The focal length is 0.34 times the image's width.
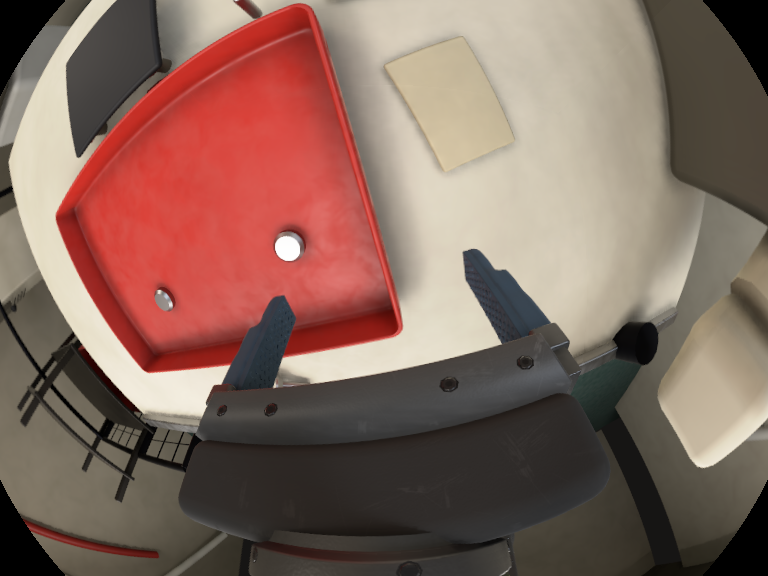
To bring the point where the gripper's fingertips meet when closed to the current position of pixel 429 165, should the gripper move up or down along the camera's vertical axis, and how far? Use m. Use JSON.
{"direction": "up", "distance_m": 0.135}

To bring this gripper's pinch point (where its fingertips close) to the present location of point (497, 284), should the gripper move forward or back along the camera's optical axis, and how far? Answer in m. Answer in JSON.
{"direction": "back", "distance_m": 0.047}

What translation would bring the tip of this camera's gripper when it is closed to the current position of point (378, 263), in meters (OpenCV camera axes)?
(0.000, -0.030, 0.163)

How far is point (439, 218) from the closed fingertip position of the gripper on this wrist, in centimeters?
17.9

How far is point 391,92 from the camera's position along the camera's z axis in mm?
218

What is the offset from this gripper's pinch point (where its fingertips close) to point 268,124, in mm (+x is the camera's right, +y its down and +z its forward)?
(-119, -177, 68)

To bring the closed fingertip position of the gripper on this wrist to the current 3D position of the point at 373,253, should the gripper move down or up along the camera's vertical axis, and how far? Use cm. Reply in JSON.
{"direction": "up", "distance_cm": 4.1}

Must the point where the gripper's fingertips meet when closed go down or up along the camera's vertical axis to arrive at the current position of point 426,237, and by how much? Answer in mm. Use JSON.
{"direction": "up", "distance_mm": 61}

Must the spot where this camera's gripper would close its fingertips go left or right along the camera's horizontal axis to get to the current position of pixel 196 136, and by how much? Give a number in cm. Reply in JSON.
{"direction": "left", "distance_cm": 21.8}

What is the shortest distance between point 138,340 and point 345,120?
1.883 ft

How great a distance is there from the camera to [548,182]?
27.0 centimetres

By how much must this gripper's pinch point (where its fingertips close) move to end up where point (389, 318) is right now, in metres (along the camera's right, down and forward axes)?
(0.014, 0.041, 0.182)

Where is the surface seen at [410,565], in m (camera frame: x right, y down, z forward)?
(0.004, 0.043, 0.023)

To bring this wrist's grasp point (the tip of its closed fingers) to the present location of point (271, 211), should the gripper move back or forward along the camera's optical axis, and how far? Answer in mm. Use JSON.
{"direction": "forward", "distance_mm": 121}

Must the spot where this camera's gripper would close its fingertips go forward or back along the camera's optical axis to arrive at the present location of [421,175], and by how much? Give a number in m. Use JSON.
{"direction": "forward", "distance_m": 0.114}

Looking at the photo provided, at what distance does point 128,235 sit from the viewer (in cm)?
26.6

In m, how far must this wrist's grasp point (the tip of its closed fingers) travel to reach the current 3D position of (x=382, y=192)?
0.163

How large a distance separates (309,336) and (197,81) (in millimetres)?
369

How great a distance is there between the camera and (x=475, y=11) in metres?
0.157

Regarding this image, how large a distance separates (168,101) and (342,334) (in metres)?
0.389
